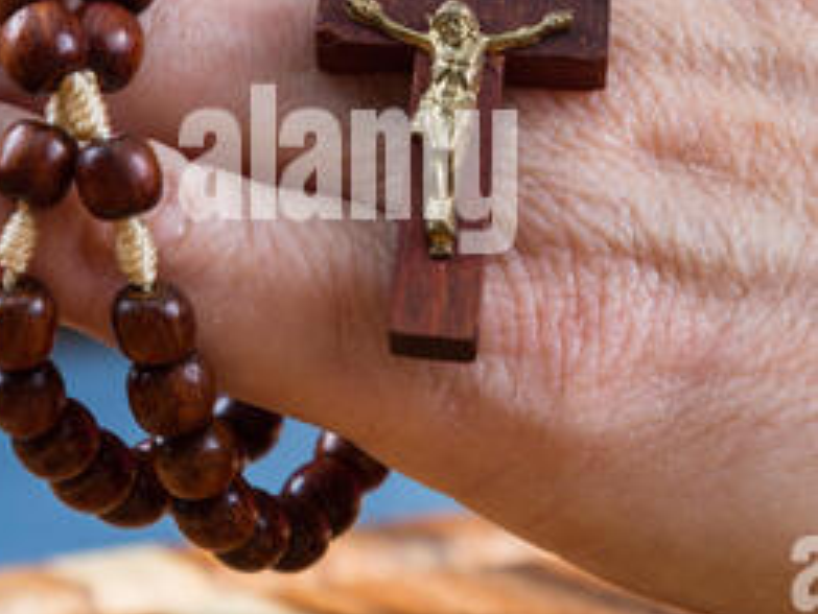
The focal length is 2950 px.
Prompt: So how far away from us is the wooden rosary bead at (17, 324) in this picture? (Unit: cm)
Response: 26 centimetres

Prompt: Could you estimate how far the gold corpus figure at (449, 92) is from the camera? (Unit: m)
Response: 0.26 metres

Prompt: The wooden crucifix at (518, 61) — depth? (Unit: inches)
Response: 11 inches

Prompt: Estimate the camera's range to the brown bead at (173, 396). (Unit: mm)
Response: 262 millimetres

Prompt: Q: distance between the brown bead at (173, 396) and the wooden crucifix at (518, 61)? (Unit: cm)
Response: 4 centimetres

